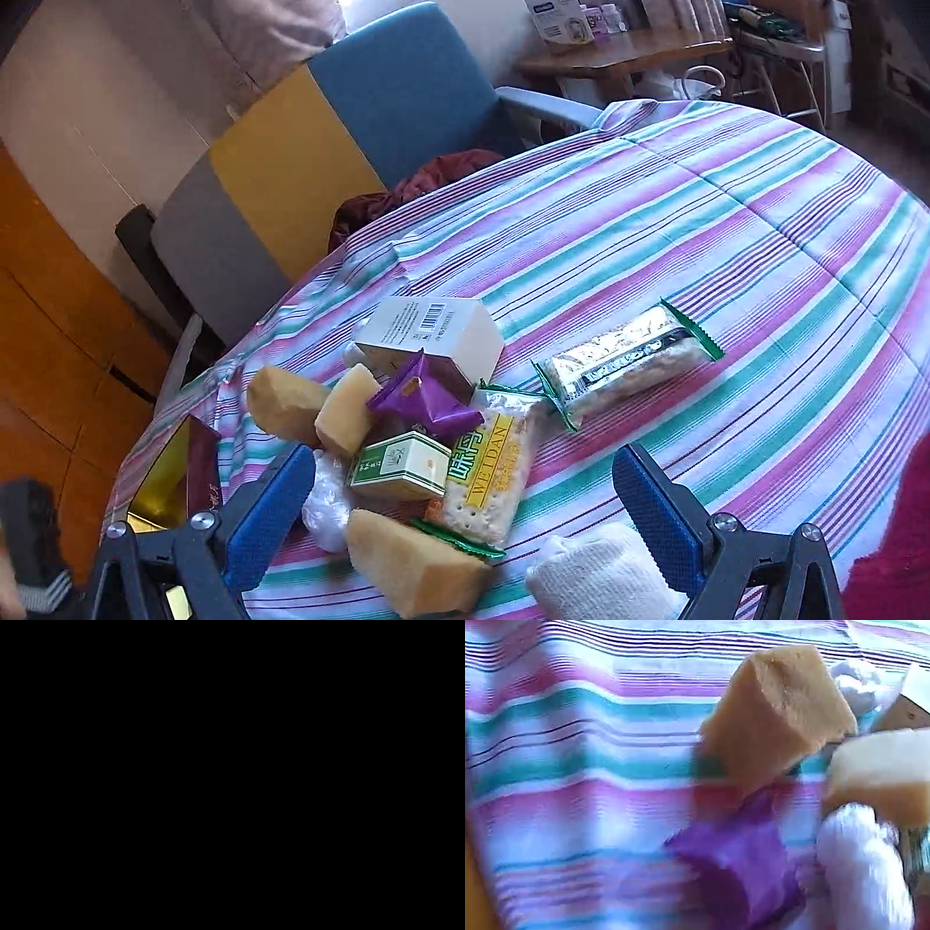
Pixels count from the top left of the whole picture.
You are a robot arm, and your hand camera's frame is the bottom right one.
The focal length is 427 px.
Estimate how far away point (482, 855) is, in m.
0.179
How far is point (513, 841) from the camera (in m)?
0.187
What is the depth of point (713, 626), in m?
0.305
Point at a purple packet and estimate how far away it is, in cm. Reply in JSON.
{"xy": [738, 872], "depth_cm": 17.9}
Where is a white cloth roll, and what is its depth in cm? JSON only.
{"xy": [866, 872], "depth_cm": 19.7}
